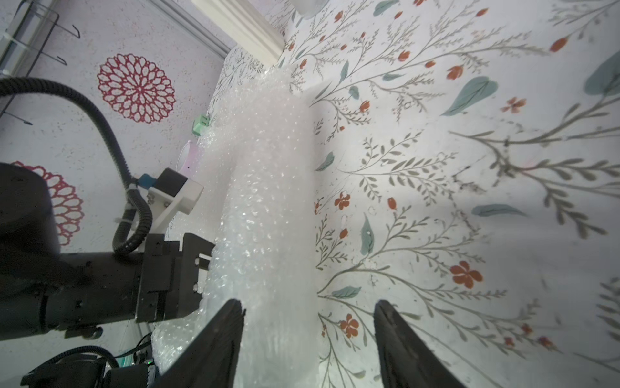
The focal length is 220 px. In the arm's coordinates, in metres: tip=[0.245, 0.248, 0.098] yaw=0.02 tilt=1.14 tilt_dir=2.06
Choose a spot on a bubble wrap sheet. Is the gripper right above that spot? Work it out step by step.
Bubble wrap sheet: pixel (253, 210)
Spot straight below the gripper: (395, 314)
Gap right in the image ~ -0.069 m
Gap up in the image ~ 0.067 m
Image right, in the arm's axes = (cos(yaw), sin(yaw)) = (cos(0.02), sin(0.02)) = (1.000, 0.020)
Image up, in the arm's axes = (-sin(yaw), cos(yaw)) = (-0.020, 1.000)
Move = gap right * image right + gap up * image up = -0.069 * (1.000, 0.020) + 0.067 * (-0.020, 1.000) = (-0.070, 0.066) m
Target = tip + move = (0.245, 0.248) + (-0.070, 0.066) = (0.175, 0.314) m
Distance to move = sqrt((-0.070)**2 + 0.066**2) = 0.096 m
Lined up (within 0.02 m)? 0.096 >= 0.02, so no
